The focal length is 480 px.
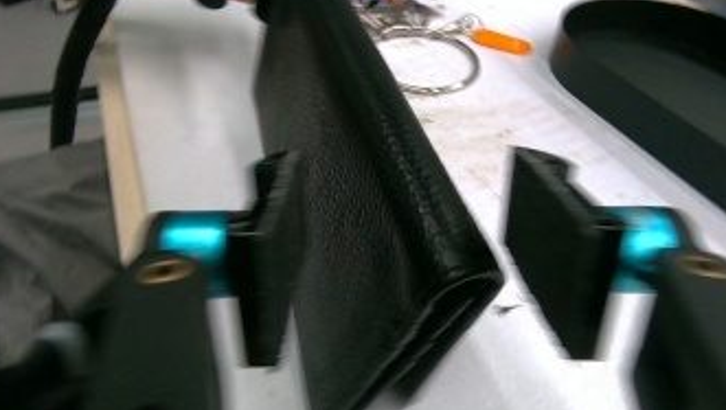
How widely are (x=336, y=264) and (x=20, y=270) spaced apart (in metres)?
0.265

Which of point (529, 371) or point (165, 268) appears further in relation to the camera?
point (529, 371)

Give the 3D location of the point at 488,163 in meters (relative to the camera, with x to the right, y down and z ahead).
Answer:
(0.070, -0.023, 0.268)

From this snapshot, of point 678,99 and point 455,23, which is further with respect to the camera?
point 455,23

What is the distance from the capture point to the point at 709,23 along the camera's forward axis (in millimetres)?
365

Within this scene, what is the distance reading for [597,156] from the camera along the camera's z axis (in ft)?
0.911

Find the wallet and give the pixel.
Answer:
[365, 194]

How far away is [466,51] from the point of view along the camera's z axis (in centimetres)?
36.4

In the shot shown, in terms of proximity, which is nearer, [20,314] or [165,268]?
[165,268]

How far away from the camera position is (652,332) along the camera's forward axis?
0.069 m

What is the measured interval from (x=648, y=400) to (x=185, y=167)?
0.233 m

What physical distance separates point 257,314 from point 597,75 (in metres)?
0.294

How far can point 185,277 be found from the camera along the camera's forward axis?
0.067 meters

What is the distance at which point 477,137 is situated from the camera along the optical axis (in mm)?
285

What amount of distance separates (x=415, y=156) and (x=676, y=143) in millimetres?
225

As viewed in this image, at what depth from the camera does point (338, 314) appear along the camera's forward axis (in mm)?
134

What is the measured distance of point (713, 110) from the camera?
32.3 cm

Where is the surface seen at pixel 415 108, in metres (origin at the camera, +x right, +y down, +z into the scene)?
(0.033, -0.061, 0.303)
